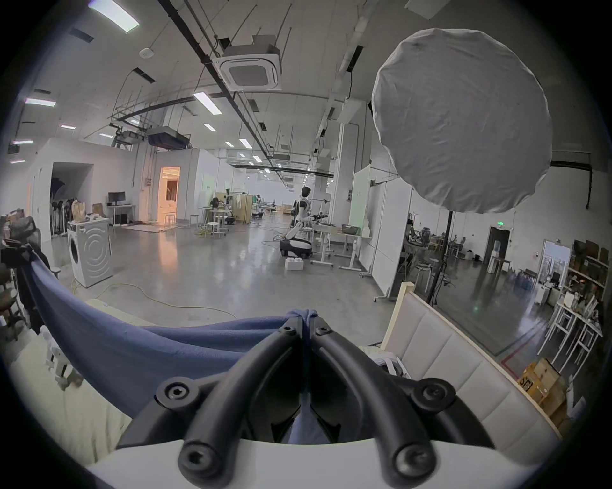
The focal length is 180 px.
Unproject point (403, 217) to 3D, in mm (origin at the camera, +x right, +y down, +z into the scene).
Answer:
(1285, -360, 2164)

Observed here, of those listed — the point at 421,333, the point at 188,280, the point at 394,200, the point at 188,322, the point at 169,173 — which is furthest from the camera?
the point at 169,173

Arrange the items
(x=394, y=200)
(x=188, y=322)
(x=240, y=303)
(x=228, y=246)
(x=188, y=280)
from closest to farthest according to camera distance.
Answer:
(x=188, y=322) → (x=240, y=303) → (x=188, y=280) → (x=394, y=200) → (x=228, y=246)

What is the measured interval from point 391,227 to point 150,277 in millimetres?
3723

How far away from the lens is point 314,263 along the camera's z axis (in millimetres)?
3714

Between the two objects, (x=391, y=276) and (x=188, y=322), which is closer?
(x=188, y=322)

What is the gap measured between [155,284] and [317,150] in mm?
6648

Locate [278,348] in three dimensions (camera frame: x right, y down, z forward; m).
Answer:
(-0.012, 0.047, 0.074)

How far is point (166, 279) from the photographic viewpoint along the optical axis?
2.103 m

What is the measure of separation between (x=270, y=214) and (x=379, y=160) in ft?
13.955

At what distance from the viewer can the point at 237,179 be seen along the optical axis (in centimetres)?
639.6

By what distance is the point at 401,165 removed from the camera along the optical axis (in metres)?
0.675

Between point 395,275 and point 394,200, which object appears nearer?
point 395,275

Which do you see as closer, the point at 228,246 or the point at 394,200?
the point at 394,200

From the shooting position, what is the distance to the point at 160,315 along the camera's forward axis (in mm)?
1353

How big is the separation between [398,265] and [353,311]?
2.824ft

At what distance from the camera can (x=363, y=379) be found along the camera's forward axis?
5.3cm

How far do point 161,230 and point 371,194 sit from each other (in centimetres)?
614.6

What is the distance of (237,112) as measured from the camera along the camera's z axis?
12.448 feet

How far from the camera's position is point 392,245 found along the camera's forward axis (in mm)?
2460

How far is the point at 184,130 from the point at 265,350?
777.5 cm

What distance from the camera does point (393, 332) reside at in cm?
75.9

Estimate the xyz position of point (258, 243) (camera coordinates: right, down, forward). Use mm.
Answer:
(-1248, -39, 4678)
